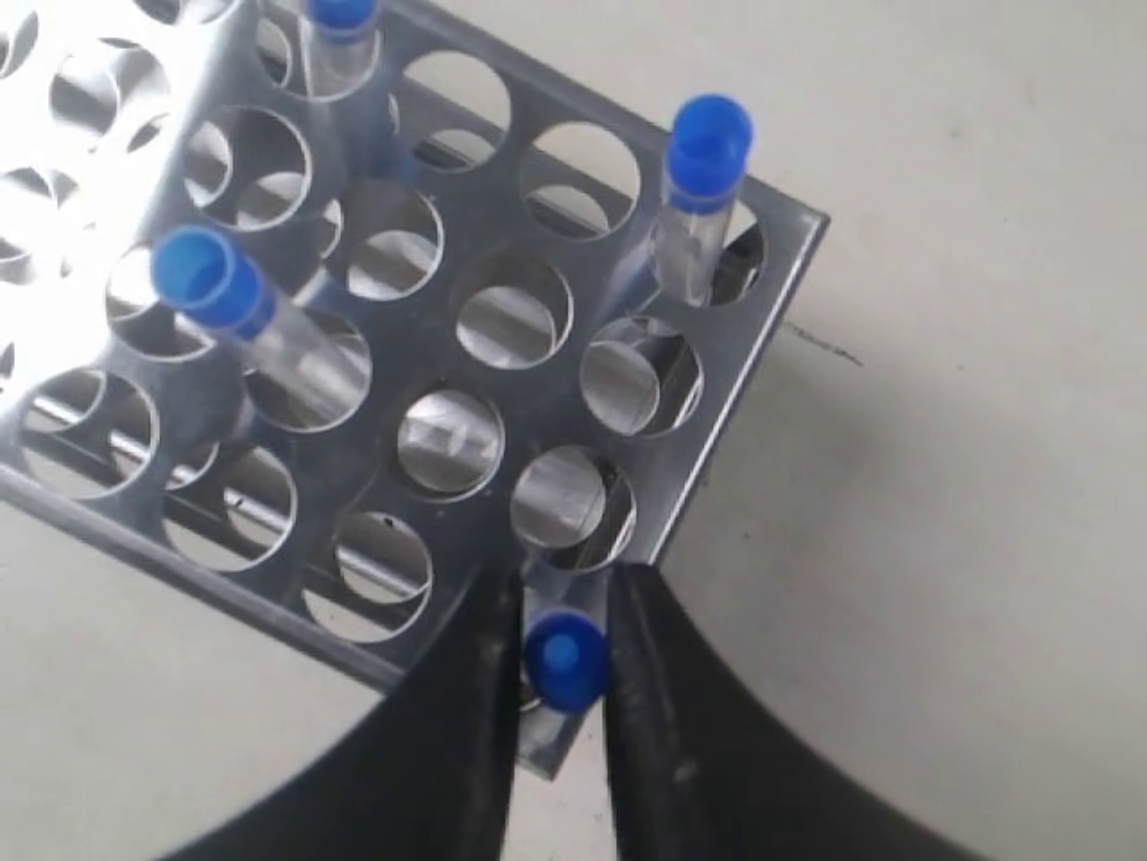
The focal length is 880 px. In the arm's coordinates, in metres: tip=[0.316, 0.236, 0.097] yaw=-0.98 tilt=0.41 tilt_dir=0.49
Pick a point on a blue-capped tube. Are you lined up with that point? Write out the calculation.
Blue-capped tube: at (567, 660)
Going straight down, the gripper lands at: (567, 628)
Offset right in the picture: about -0.001 m
Offset up in the picture: about -0.002 m
Picture right, in the arm's axes = (cos(yaw), sin(yaw)) = (cos(-0.98), sin(-0.98)) = (0.557, -0.830)
Picture up, in the arm's axes = (-sin(yaw), cos(yaw)) = (0.830, 0.557)
Move = offset right * picture right + offset up * picture up = -0.001 * (0.557, -0.830) + (-0.002) * (0.830, 0.557) = (-0.002, 0.000) m
Goal = tip + move = (0.316, 0.236) + (-0.002, 0.000) = (0.314, 0.236) m
Length of the move = sqrt((-0.002)^2 + 0.000^2) = 0.002 m
Lined up (within 0.02 m)? 0.002 < 0.02, so yes
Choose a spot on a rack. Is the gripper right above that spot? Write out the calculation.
Rack: at (450, 153)
Going straight down, the gripper lands at: (567, 628)
Offset right in the picture: about -0.021 m
Offset up in the picture: about 0.078 m
Picture right, in the arm's axes = (cos(yaw), sin(yaw)) = (cos(-0.98), sin(-0.98)) = (0.557, -0.830)
Picture up, in the arm's axes = (-sin(yaw), cos(yaw)) = (0.830, 0.557)
Move = offset right * picture right + offset up * picture up = -0.021 * (0.557, -0.830) + 0.078 * (0.830, 0.557) = (0.053, 0.061) m
Goal = tip + move = (0.316, 0.236) + (0.053, 0.061) = (0.369, 0.297) m
Length of the move = sqrt(0.053^2 + 0.061^2) = 0.081 m
Lined up (within 0.02 m)? 0.081 >= 0.02, so no
